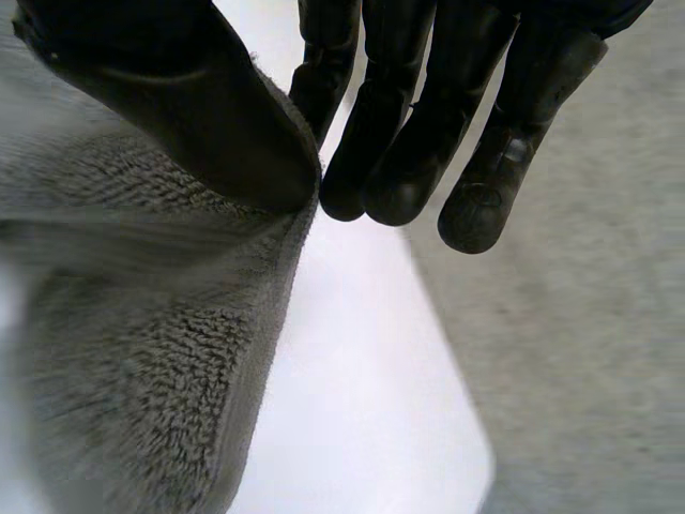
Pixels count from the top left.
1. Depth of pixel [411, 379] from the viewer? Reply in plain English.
About 0.572 m from the camera.
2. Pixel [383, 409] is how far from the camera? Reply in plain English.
Roughly 0.501 m.
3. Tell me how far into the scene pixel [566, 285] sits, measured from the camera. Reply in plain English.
The depth is 0.588 m.
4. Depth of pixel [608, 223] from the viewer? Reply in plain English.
It's about 0.547 m away.
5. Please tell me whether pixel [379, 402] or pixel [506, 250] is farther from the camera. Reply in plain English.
The farther one is pixel [506, 250].
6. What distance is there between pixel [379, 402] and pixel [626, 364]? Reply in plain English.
Straight line: 0.346 m.
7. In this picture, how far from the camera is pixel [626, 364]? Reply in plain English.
0.562 m, roughly.
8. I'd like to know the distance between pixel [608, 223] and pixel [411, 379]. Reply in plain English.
It comes to 0.331 m.
